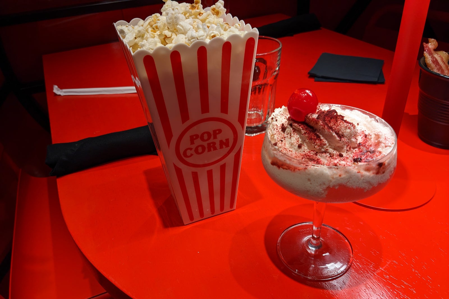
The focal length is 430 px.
**How long is the coupe glass in actual size in mm? Reply in plain English.**
At its longest, the coupe glass measures roughly 138 mm.

**How long is the clear glass tumbler in actual size in mm? Reply in plain English.**
At its longest, the clear glass tumbler measures roughly 121 mm.

**Does the maraschino cherry fit in 13 mm of space side to side?**
No.

**The white straw wrapper less wide than 22 mm?**
Yes.

**whats closer to the camera the maraschino cherry or the white straw wrapper
Reply in plain English.**
Between the maraschino cherry and the white straw wrapper, the one more in the foreground is the maraschino cherry.

